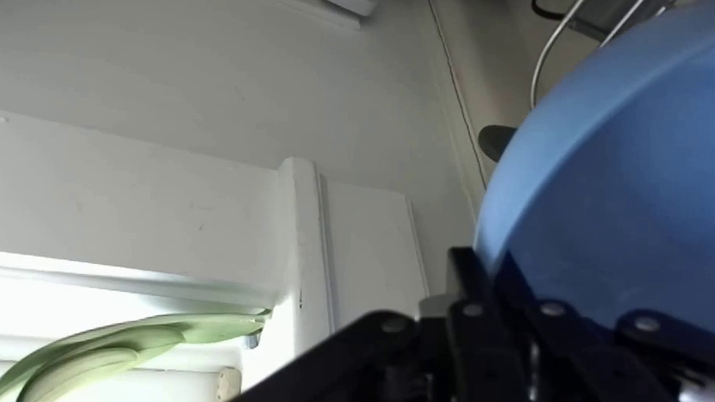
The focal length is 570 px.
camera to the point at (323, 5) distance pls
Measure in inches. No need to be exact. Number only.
21

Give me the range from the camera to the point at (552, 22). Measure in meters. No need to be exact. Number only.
0.56

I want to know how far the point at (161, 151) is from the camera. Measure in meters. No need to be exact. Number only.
0.34

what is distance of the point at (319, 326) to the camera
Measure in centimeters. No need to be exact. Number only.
30

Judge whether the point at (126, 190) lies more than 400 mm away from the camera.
no

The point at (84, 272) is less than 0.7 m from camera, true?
yes

